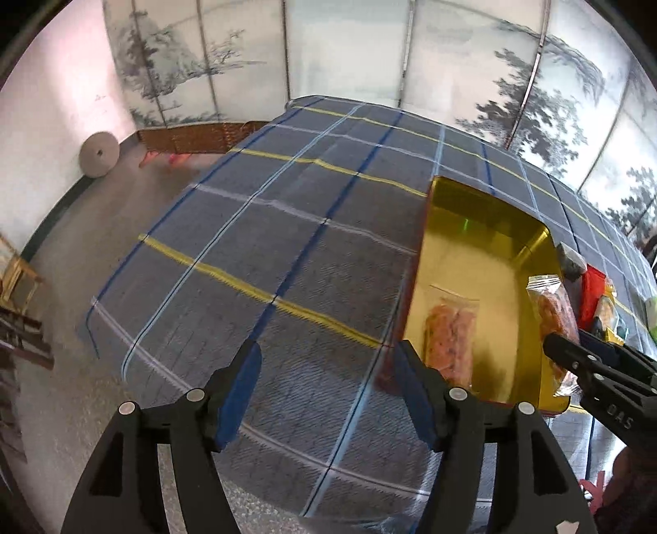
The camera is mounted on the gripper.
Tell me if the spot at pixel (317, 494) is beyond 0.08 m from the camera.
yes
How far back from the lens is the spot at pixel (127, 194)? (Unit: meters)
1.360
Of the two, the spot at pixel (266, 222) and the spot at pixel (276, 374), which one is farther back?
spot at pixel (266, 222)
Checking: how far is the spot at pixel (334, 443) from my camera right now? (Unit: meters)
0.157
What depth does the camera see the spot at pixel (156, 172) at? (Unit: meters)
1.472
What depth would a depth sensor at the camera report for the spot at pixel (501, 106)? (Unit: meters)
0.629
